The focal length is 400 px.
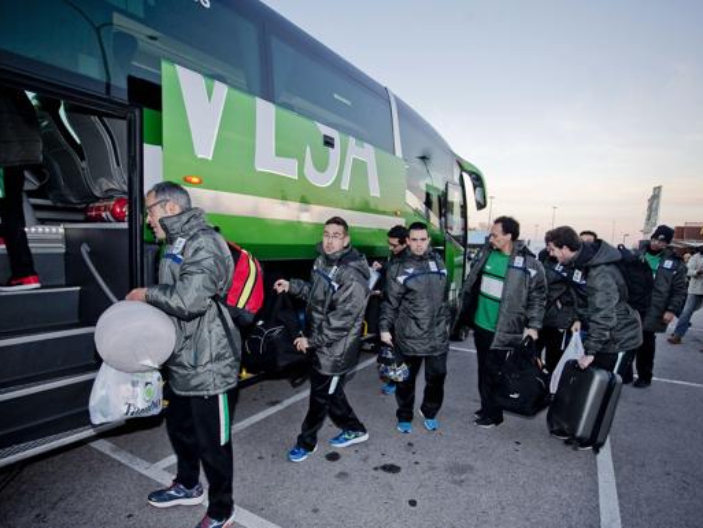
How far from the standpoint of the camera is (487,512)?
2.51 meters

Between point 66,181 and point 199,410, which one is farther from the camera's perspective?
point 66,181

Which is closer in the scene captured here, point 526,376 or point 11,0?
point 11,0

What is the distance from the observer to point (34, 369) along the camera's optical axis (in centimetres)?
247

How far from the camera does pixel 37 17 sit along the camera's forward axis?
2244 millimetres

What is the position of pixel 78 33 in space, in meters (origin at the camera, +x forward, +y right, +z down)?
(2.43, -1.72, -1.45)

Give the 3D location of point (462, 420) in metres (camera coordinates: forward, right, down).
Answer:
(3.87, 1.06, 1.50)

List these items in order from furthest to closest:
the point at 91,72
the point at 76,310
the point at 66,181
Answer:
1. the point at 66,181
2. the point at 76,310
3. the point at 91,72

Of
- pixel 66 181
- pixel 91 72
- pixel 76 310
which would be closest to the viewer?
pixel 91 72

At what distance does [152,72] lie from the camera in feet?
9.24

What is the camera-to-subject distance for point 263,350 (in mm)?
2977

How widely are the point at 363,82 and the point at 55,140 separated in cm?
341

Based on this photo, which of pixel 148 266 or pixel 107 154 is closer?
pixel 148 266

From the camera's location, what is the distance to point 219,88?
9.46ft

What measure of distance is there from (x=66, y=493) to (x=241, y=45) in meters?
3.54

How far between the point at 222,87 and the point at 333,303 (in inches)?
70.7

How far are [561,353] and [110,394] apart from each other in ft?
14.8

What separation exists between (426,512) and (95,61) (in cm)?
354

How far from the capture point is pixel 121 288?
289cm

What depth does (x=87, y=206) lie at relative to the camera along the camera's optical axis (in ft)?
11.6

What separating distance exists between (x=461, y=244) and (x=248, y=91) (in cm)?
552

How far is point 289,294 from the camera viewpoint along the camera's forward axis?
10.5 ft

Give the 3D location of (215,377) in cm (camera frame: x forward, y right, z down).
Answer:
(205, -71, 60)
